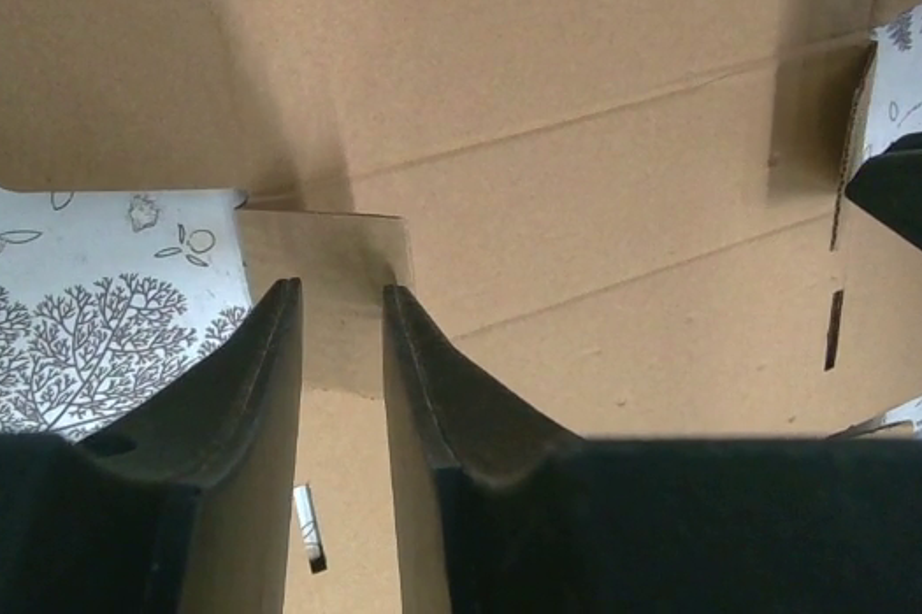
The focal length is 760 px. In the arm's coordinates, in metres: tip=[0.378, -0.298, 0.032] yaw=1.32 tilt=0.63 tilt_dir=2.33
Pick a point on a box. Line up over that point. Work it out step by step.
Box: at (480, 4)
Spot straight below the gripper: (334, 282)
Offset right in the image ≈ 0.038 m
Offset up in the image ≈ 0.054 m
Image right, in the arm's axes = (cos(yaw), sin(yaw)) = (cos(1.32), sin(1.32)) = (0.248, 0.969)
Image up, in the arm's axes = (-sin(yaw), cos(yaw)) = (-0.969, 0.248)
Move = offset right · image right + offset up · image up = 0.038 · (0.248, 0.969) + 0.054 · (-0.969, 0.248) = (-0.043, 0.050) m
Goal = tip + move = (0.378, -0.298) + (-0.043, 0.050) = (0.335, -0.248) m
Distance to move = √((-0.043)² + 0.050²) = 0.066 m
Lined up before moving (within 0.02 m)? 0.066 ≥ 0.02, so no
